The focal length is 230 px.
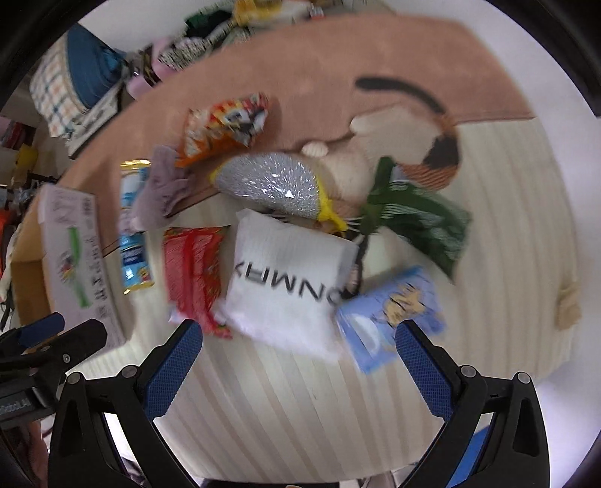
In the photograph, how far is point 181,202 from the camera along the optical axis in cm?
31.5

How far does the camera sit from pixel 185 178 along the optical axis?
30.4 centimetres

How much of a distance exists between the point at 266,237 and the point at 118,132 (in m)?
0.429

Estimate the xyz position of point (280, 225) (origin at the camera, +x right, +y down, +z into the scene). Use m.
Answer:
(-0.020, -0.033, 0.265)

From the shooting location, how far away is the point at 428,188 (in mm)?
278

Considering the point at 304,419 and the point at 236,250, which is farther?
the point at 304,419

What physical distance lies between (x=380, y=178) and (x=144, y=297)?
1.346ft

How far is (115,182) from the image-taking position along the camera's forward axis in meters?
0.332

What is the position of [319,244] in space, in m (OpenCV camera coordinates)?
(0.024, -0.011, 0.253)

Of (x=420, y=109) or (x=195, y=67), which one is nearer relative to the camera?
(x=420, y=109)

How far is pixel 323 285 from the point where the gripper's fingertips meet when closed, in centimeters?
12.4

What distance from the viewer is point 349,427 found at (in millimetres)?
298

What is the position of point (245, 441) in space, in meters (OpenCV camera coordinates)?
(-0.097, 0.348, 0.318)

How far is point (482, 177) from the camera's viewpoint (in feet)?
0.877

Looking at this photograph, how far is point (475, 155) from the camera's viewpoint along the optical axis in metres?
0.267

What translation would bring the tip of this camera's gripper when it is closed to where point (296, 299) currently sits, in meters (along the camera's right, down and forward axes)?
(-0.003, 0.013, 0.123)

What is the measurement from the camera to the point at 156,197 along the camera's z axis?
0.279 meters

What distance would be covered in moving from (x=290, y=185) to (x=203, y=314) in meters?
0.193

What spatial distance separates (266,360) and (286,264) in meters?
0.156

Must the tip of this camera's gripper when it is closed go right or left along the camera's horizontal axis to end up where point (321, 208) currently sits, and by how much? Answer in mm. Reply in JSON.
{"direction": "right", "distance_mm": 27}

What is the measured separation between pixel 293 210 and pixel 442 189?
217 millimetres

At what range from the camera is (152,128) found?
321 mm

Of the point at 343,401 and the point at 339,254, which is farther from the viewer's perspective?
the point at 343,401

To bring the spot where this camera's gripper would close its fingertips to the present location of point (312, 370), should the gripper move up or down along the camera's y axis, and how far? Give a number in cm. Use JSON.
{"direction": "down", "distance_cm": 13.0}

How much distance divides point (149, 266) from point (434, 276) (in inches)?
17.07
